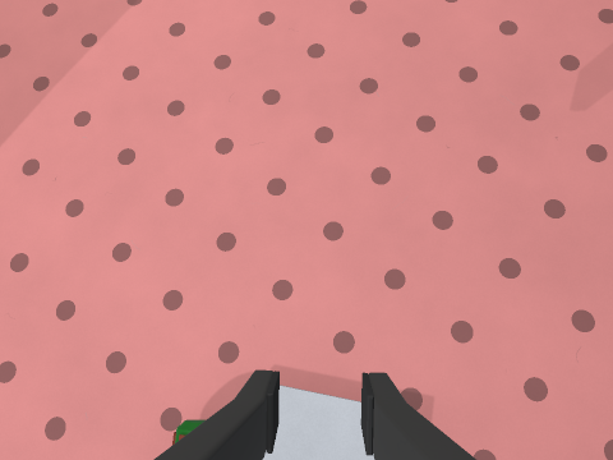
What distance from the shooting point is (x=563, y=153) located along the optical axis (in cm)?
23.8

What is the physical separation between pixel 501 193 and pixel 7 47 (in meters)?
0.31

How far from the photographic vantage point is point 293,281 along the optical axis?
0.761 ft

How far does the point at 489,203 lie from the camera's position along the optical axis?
234 millimetres

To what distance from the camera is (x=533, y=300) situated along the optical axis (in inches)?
8.57

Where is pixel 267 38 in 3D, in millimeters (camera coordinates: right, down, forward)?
(-23, -114, 279)

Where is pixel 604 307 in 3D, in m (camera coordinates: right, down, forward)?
(0.139, 0.036, 0.214)

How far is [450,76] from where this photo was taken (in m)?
0.26

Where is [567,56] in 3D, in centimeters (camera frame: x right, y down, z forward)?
(14.5, -9.6, 25.5)

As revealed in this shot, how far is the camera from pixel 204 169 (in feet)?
0.84

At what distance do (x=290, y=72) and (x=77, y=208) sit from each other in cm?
14.1

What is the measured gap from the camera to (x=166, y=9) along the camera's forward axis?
293mm

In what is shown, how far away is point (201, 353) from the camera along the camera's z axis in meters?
0.23

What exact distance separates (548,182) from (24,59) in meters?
0.31

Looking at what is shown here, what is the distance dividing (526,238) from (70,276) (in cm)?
23.3

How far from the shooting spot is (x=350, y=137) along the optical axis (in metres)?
0.25
